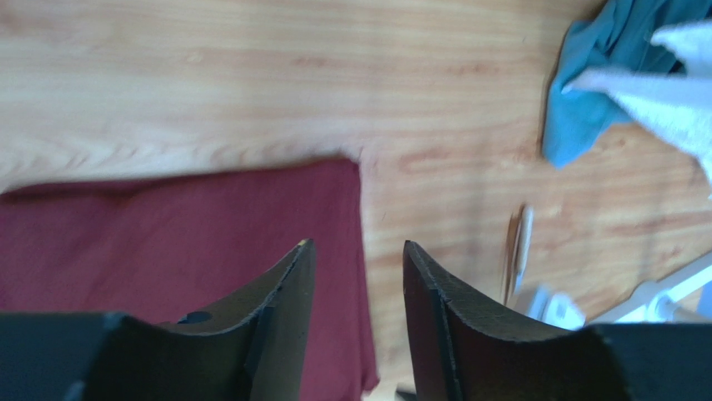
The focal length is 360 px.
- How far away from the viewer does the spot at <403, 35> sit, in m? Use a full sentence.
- In camera coordinates, the spot at <403, 35> has a depth of 0.290 m.
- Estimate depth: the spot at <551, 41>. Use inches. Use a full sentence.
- The camera sees the spot at <551, 41> at a depth of 13.5 in.
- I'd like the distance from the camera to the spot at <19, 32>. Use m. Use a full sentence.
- The spot at <19, 32> has a depth from the camera of 0.209 m.
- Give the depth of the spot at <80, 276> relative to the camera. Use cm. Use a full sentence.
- The distance from the camera to the spot at <80, 276> is 25.5 cm.
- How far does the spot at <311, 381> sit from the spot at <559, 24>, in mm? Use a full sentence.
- As the crow flies, the spot at <559, 24> to the spot at <311, 381> is 417 mm.
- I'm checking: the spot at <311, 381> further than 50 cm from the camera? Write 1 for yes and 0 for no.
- 0
